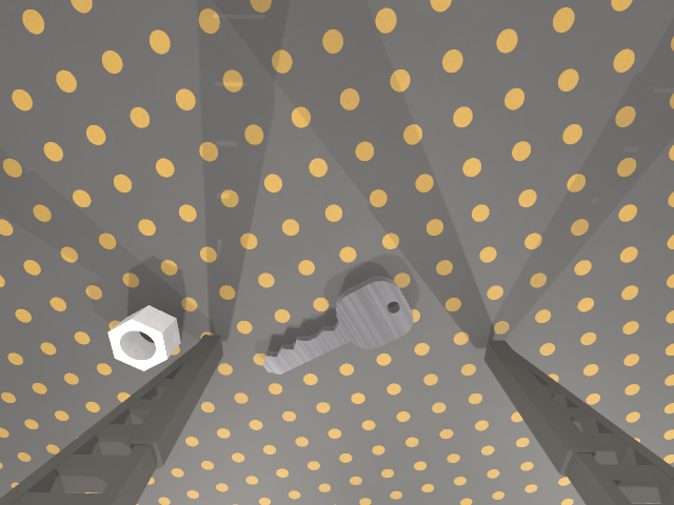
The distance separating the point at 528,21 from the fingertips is 0.098 m.
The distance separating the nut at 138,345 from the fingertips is 0.069 m.
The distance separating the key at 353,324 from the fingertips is 0.010 m.
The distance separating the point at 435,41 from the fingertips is 0.087 m.
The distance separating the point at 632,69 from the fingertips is 0.104 m.
